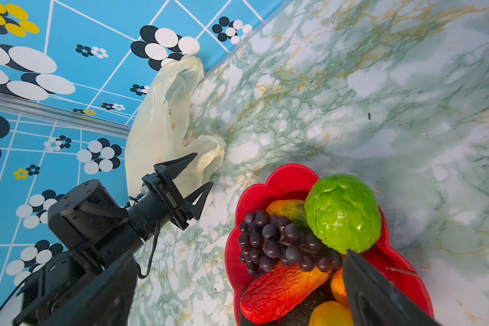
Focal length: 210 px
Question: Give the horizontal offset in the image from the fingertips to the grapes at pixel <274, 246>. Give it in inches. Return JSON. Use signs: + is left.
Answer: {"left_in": -1.8}

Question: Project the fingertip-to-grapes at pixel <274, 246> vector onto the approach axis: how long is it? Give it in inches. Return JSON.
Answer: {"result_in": 4.3}

